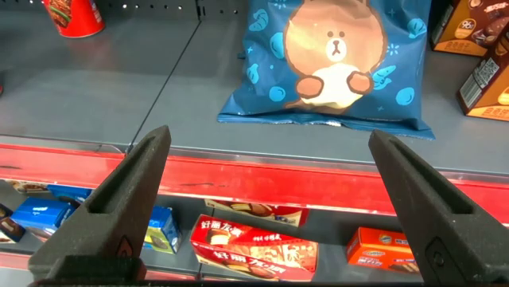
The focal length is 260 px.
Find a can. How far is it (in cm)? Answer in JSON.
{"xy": [75, 15], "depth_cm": 35.1}
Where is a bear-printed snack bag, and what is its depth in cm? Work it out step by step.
Pixel: (335, 50)
Edges: (244, 69), (422, 69)
Size in the image = 422 - 244 = 178 px
Real size ≈ 14.7 cm
Depth = focal length * real size / size in the image = 260 * 14.7 / 178 = 21.5 cm
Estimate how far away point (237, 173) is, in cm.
22.8
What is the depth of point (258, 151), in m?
0.230
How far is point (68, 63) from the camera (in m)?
0.327
